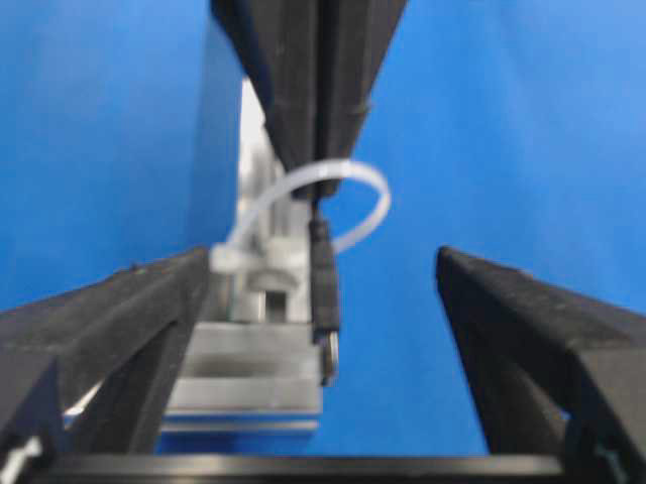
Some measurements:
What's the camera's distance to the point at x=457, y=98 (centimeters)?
31.2 cm
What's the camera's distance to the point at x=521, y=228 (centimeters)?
27.3 cm
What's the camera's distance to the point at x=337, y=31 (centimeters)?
16.9 cm
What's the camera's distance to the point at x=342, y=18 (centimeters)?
16.6 cm
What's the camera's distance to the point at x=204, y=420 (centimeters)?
19.9 cm
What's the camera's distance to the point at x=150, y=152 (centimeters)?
28.0 cm
